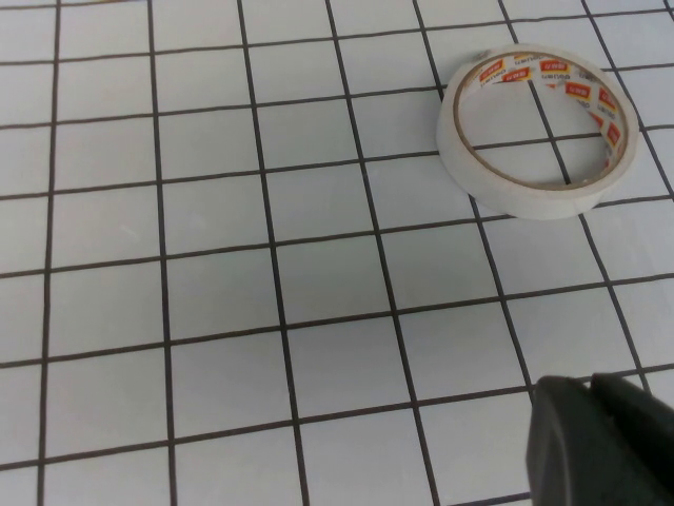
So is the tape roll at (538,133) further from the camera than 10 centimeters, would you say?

yes

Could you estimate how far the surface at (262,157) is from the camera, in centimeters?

33

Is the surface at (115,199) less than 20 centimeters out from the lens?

no

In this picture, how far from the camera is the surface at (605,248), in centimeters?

32

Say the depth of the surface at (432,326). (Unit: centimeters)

29

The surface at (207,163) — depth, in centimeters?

33

